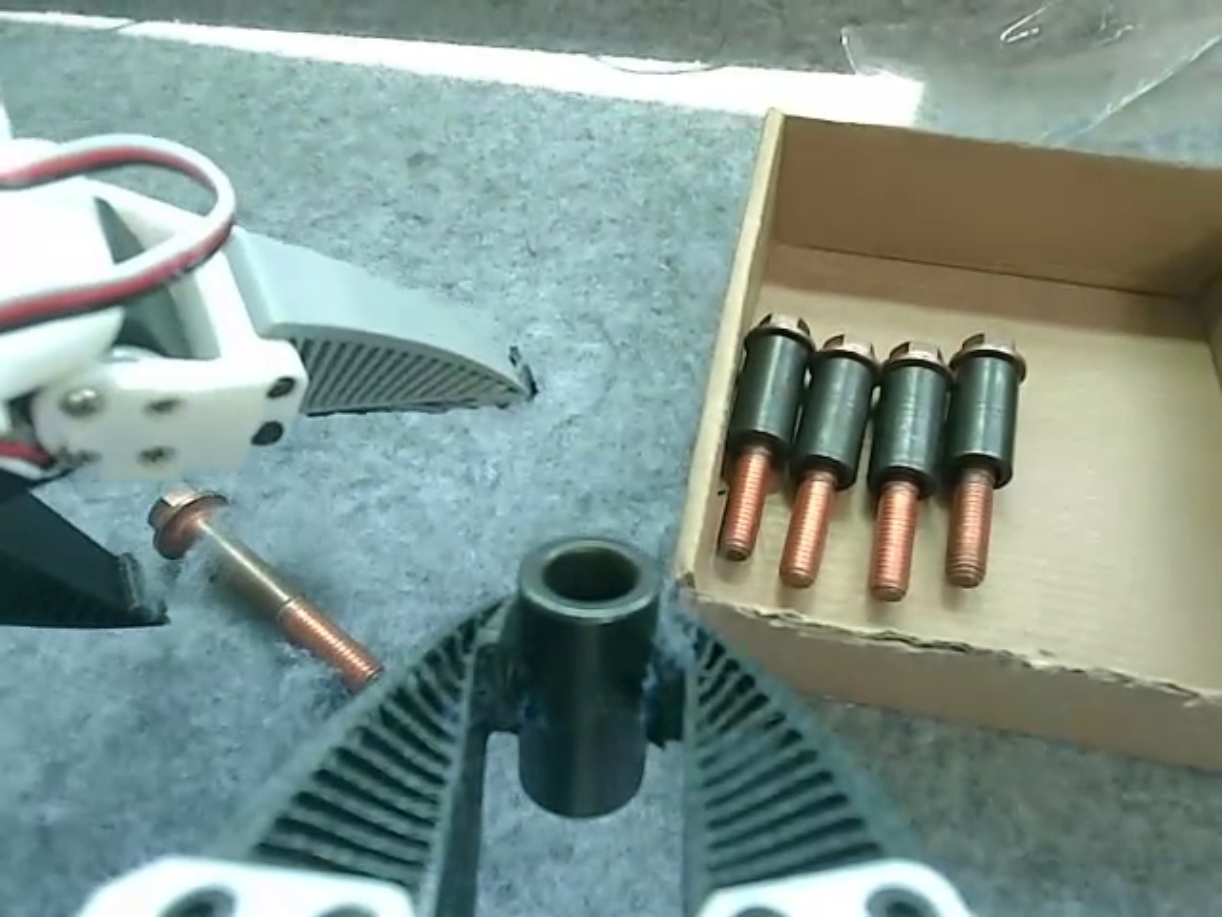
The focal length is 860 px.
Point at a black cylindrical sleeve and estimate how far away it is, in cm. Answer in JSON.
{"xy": [583, 669], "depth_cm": 11.2}
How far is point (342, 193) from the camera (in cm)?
30.4
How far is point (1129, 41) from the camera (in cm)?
34.6
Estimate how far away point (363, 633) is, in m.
0.217
